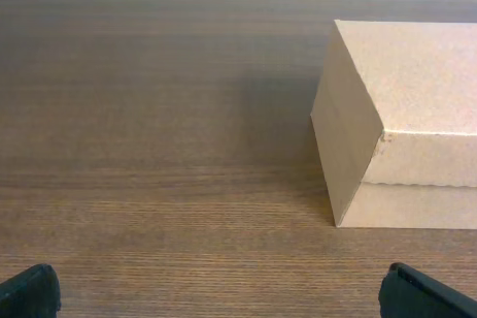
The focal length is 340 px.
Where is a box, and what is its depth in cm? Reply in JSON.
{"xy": [434, 110], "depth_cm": 19.0}
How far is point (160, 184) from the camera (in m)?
0.285
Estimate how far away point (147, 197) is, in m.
0.276
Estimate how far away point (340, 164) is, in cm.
25.2
